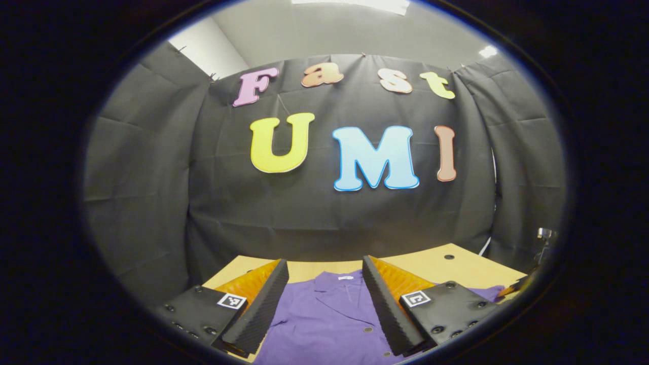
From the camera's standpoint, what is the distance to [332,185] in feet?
2.275

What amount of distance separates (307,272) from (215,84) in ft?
4.769

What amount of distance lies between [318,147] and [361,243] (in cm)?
52.9

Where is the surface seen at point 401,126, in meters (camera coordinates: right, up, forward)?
(0.362, 0.320, 0.658)

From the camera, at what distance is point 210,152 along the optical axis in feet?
2.380

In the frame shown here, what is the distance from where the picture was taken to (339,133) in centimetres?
66.9

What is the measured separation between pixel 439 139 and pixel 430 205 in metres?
0.393

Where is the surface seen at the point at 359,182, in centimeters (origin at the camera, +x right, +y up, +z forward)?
(14.9, 1.9, 67.8)

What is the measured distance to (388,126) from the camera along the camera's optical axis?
669mm

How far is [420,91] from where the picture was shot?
2.118ft

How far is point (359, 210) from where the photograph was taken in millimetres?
687

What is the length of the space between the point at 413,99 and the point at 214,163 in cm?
113.9

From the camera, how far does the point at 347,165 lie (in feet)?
2.214

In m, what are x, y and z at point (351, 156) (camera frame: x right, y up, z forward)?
(0.114, 0.144, 0.672)

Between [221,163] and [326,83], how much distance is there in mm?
733

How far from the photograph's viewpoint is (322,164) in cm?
69.3

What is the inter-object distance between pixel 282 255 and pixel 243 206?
0.334 m

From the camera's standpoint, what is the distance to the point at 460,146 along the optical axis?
650mm
